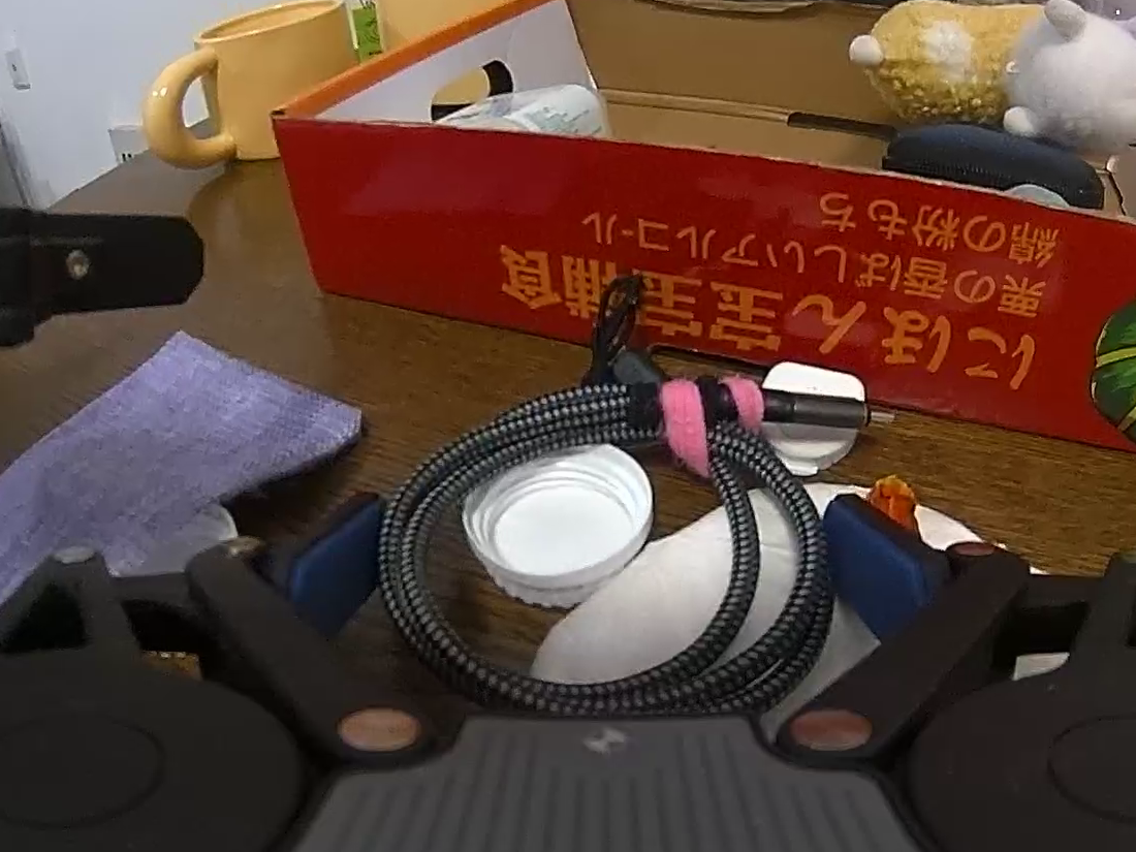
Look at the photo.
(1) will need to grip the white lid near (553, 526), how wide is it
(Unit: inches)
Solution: approx. 1.5 inches
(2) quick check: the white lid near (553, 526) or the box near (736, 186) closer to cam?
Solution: the white lid
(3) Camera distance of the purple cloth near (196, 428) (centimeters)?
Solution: approx. 20.4 centimeters
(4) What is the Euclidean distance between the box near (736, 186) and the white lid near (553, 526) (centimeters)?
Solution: approx. 9.1 centimeters
